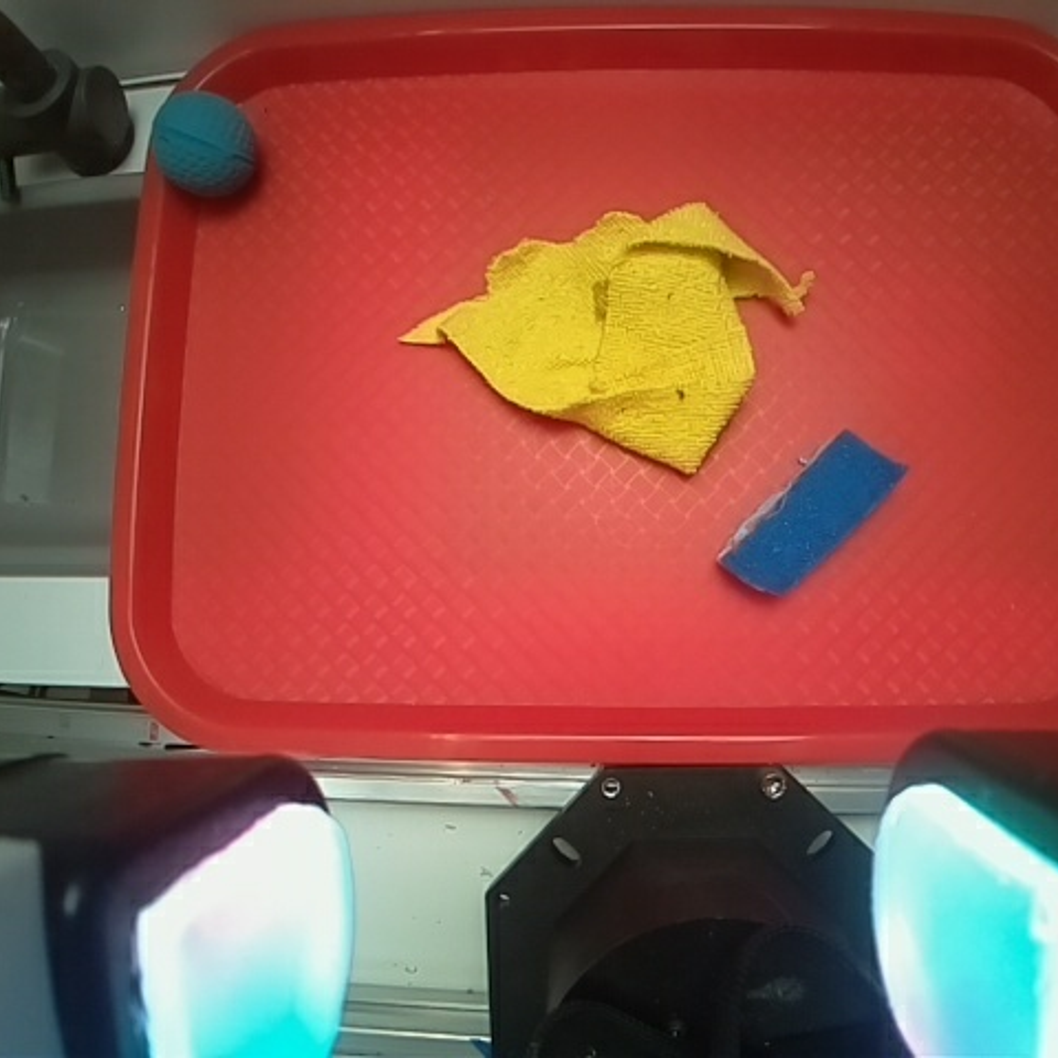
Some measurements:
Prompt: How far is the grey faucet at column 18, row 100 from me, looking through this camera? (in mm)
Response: around 281 millimetres

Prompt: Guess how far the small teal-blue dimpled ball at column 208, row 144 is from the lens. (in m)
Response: around 0.301 metres

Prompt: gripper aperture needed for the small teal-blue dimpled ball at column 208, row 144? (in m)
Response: around 0.045 metres

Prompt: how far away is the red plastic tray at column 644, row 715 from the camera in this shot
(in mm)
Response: around 295 millimetres

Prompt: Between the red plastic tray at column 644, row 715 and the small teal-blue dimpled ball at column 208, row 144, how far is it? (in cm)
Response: around 30.7 centimetres

